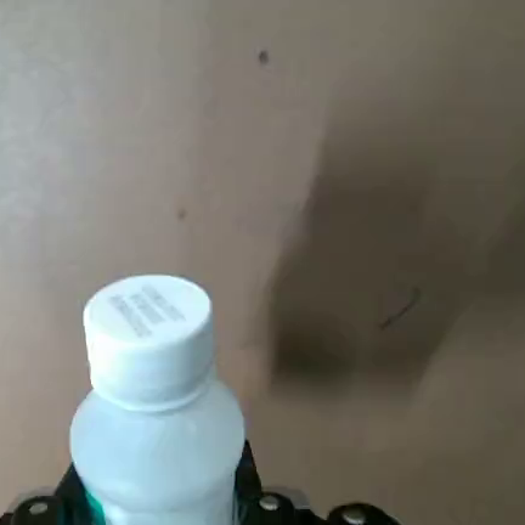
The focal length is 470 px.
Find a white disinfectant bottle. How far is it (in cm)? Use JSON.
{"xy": [157, 434], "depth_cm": 10.2}
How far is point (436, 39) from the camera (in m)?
0.121
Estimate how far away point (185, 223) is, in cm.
16.6
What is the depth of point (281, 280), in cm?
17.0
